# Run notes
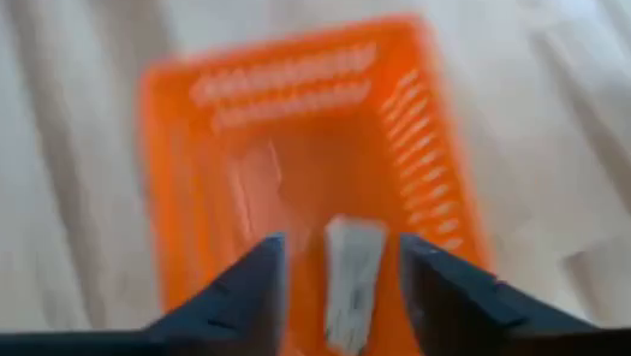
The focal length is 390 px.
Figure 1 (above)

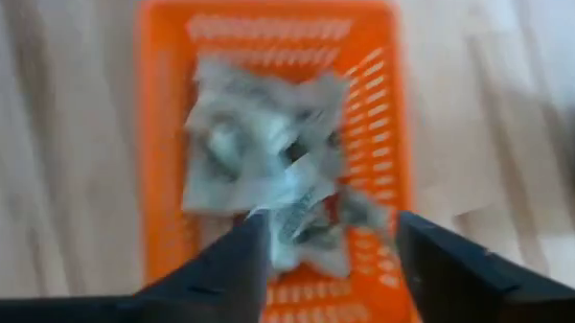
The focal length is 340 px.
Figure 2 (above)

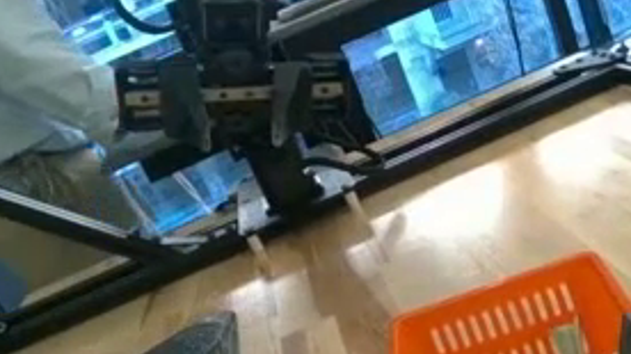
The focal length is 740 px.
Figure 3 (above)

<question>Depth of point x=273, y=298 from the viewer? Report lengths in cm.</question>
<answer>Estimated at 63.8 cm.</answer>
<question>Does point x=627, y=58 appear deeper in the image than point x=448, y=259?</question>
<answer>yep</answer>
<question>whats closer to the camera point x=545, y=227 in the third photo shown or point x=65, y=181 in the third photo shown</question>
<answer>point x=545, y=227 in the third photo shown</answer>
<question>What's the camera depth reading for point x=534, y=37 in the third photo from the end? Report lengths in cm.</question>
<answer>Somewhere near 21.7 cm.</answer>
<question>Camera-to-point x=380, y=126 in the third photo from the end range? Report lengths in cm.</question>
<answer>20.2 cm.</answer>
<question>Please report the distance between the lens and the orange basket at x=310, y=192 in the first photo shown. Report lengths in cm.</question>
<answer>Estimated at 20.1 cm.</answer>
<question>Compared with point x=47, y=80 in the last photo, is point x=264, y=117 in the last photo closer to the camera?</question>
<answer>yep</answer>
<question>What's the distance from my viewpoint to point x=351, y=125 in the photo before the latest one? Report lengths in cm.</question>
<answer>It's roughly 19.2 cm from the lens.</answer>
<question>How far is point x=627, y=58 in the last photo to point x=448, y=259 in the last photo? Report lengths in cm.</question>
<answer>I'd say 39.0 cm.</answer>
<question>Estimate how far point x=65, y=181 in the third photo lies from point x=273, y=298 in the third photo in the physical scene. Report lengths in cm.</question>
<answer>Just about 58.6 cm.</answer>
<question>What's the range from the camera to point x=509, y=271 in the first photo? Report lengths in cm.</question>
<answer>Point x=509, y=271 in the first photo sits about 19.0 cm away.</answer>
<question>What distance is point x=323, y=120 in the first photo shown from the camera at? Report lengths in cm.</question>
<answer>It's about 20.3 cm away.</answer>
